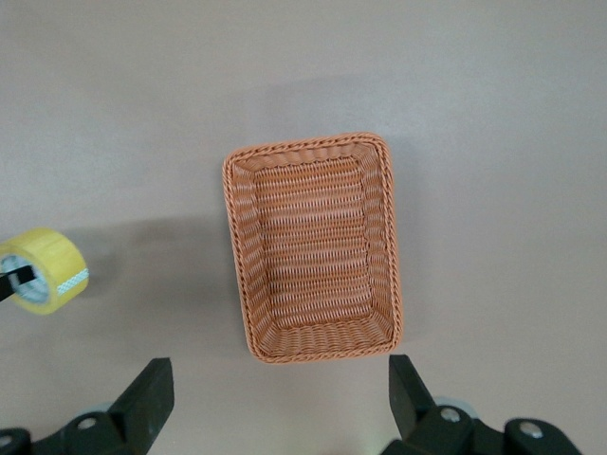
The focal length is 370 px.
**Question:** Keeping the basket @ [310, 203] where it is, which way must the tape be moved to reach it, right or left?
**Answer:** right

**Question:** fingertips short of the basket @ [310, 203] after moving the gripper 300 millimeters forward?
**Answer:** yes

